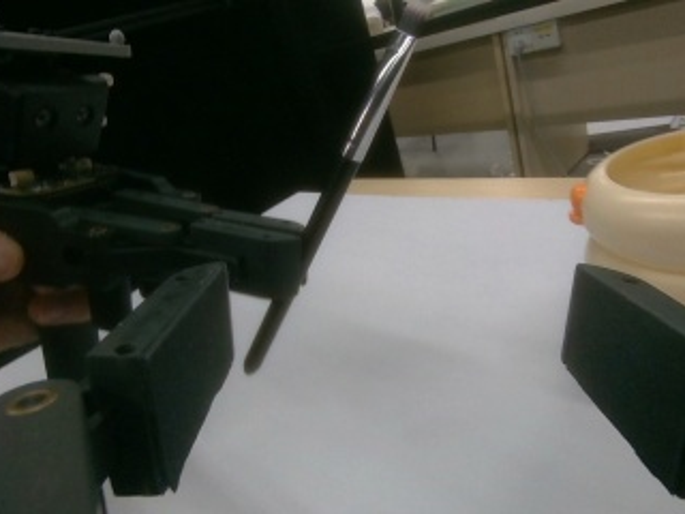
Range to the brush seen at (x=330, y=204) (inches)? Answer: The brush seen at (x=330, y=204) sits about 6.3 inches away.
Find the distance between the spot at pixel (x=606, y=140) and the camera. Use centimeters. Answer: I'd estimate 202.1 centimeters.
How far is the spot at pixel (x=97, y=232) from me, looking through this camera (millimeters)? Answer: Somewhere near 156 millimeters.
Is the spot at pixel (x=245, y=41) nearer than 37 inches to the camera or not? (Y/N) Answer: N.
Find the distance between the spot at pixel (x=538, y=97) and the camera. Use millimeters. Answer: About 1601 millimeters from the camera.
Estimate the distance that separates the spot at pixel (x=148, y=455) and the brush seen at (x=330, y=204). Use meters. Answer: I'd say 0.106 meters.
